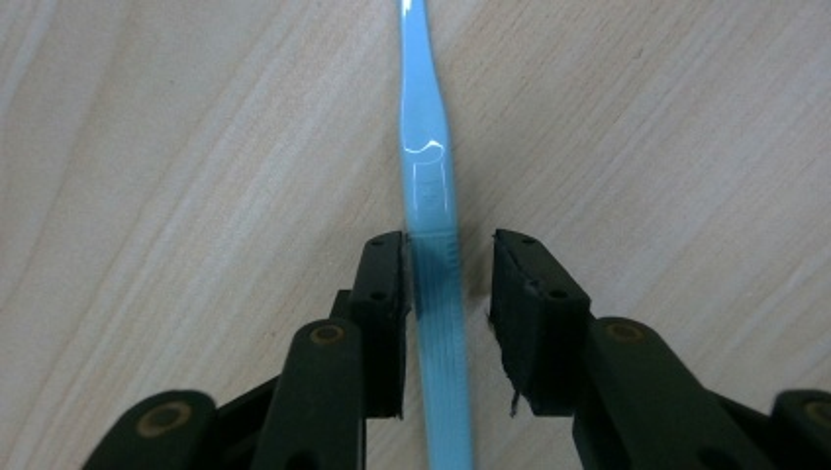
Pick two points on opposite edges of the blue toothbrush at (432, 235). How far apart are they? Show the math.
Actual size ≈ 1.2 cm
Edge pixels: (409, 237), (458, 233)
Size in the image = √((458 − 409)² + (237 − 233)²) = 49 px
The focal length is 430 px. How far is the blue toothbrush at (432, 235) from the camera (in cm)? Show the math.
Depth = focal length × actual size ÷ size in the image = 430 × 1.2 ÷ 49 = 10.5 cm
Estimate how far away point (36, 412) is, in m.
0.126
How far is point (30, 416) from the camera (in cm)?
12.6
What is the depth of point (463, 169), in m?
0.109
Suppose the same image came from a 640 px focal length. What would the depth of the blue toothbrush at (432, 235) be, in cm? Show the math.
Depth = focal length × actual size ÷ size in the image = 640 × 1.2 ÷ 49 = 15.7 cm
